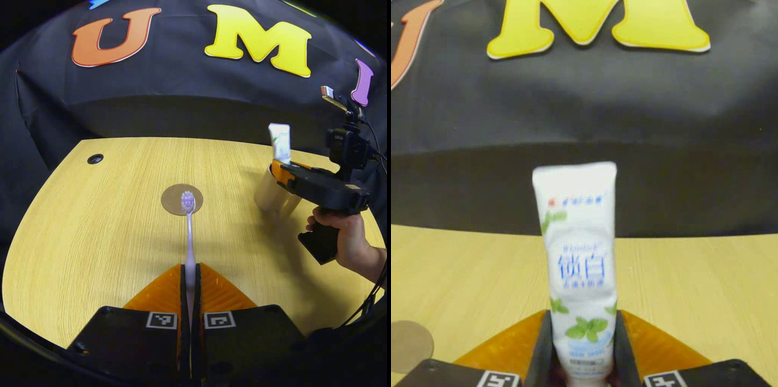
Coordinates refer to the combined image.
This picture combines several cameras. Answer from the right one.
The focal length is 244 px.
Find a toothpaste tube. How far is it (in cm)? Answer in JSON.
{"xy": [580, 274], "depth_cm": 11.0}
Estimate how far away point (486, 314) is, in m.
0.262
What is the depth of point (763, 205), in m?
0.377
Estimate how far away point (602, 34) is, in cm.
27.5
